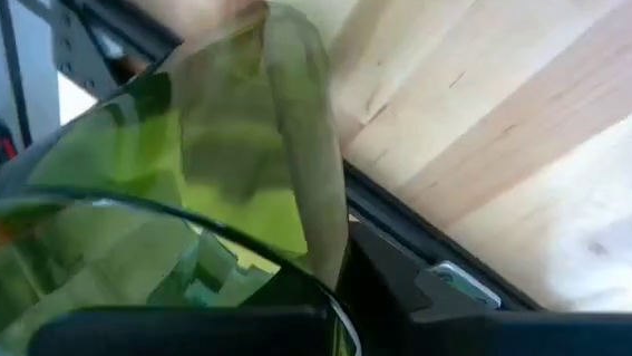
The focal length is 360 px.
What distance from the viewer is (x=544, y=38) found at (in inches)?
6.47

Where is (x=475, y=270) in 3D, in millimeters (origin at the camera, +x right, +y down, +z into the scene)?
(110, 64, 250)

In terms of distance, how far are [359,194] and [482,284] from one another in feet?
0.35

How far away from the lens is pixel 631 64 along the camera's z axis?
0.16 metres

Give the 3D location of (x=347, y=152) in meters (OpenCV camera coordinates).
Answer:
(0.021, -0.017, 0.243)

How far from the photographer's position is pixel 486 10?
0.17 meters

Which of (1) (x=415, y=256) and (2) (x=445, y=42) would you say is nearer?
(2) (x=445, y=42)

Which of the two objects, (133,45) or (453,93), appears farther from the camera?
(133,45)

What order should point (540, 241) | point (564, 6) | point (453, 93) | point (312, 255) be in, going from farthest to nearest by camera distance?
point (540, 241) > point (453, 93) > point (564, 6) > point (312, 255)

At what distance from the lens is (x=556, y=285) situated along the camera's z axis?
0.798 ft

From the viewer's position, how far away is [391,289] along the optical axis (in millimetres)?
66

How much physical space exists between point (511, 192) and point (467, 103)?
63mm

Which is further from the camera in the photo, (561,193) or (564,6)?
(561,193)

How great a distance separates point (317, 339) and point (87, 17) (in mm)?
283

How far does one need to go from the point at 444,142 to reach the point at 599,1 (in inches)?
3.62

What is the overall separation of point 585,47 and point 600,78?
0.67 inches

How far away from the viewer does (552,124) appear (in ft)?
0.61

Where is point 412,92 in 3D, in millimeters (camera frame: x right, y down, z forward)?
(54, -48, 203)

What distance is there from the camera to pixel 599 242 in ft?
0.70

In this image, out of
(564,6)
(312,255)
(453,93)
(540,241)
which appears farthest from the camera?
(540,241)

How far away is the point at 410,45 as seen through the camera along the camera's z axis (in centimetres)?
18.8

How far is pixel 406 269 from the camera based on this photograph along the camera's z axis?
0.235 ft

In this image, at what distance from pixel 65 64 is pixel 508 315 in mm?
326
